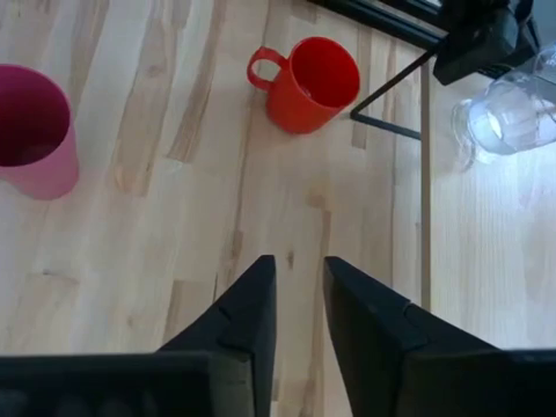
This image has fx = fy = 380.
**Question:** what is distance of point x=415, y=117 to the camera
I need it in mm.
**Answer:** Approximately 568 millimeters

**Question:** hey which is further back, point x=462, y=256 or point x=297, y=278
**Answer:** Point x=297, y=278

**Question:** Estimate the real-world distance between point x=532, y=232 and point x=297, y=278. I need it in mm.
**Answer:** Approximately 252 millimeters

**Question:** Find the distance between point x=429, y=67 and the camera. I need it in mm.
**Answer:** Approximately 386 millimeters

